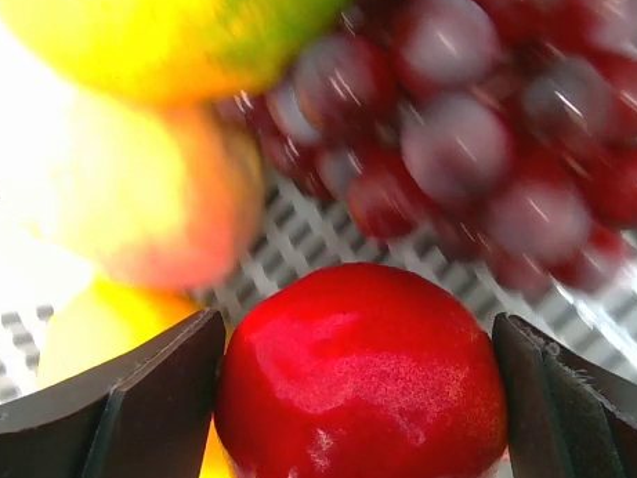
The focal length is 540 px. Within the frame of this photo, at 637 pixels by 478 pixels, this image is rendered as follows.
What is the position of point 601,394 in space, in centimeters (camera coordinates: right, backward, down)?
(4.4, -7.8, 2.4)

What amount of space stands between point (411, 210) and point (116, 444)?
0.07m

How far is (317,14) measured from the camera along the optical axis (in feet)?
0.37

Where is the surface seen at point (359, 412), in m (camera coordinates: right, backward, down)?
(0.008, -0.098, 0.032)

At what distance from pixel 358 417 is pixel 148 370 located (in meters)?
0.04

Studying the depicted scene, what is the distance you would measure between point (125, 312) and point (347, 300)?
8.6cm

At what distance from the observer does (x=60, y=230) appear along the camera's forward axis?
153mm

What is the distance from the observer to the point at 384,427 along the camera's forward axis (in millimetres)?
97

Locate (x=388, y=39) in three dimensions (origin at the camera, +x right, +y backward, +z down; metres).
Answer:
(0.015, -0.115, -0.042)

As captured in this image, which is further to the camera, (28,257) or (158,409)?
(28,257)

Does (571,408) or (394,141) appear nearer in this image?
(571,408)

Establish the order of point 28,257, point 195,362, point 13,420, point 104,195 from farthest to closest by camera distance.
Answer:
1. point 28,257
2. point 104,195
3. point 195,362
4. point 13,420

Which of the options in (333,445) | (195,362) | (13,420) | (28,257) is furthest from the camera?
(28,257)

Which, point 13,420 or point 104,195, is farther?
point 104,195

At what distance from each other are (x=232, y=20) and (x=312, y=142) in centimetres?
3.5

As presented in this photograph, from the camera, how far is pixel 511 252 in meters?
0.12

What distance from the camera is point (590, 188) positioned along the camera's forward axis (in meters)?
0.12

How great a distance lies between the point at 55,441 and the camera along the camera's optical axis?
0.232 feet

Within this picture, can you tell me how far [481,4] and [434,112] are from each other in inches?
1.00

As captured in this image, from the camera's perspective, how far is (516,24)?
11.1 cm

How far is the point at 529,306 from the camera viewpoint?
0.17m

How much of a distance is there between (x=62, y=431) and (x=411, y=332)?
0.06m

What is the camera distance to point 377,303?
0.368ft
